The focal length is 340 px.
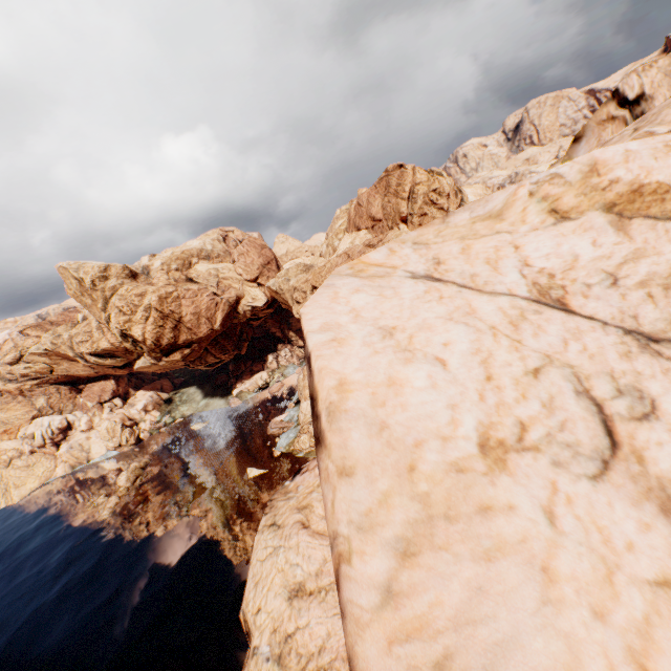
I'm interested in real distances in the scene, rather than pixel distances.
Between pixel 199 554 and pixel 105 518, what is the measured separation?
27458mm

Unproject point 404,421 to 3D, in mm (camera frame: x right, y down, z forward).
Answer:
(979, 1234, 4785)

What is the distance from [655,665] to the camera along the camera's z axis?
310 cm

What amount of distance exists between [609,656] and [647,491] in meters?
2.29

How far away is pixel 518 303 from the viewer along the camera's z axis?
21.2 ft

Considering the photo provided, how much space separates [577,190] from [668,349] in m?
4.05

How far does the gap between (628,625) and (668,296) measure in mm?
5942

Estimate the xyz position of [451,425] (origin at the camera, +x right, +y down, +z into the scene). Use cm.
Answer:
(167, 129, 483)

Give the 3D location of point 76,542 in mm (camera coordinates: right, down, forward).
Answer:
(-41089, 32788, 53125)

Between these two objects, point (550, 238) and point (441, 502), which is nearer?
point (441, 502)

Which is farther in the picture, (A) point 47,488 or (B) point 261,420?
(A) point 47,488

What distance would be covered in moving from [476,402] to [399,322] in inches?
75.1

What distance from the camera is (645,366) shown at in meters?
5.70

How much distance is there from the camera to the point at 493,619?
11.1 ft

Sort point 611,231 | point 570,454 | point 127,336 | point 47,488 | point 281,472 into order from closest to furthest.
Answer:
point 570,454 < point 611,231 < point 281,472 < point 127,336 < point 47,488

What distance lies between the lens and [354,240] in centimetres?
6969

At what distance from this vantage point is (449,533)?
13.1 ft

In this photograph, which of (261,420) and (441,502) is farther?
(261,420)

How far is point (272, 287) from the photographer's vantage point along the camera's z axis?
7856 cm

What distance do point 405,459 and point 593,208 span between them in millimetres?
7425

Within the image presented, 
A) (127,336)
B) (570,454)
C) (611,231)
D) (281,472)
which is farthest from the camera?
(127,336)

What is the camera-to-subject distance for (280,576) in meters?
16.3

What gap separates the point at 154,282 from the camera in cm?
7538
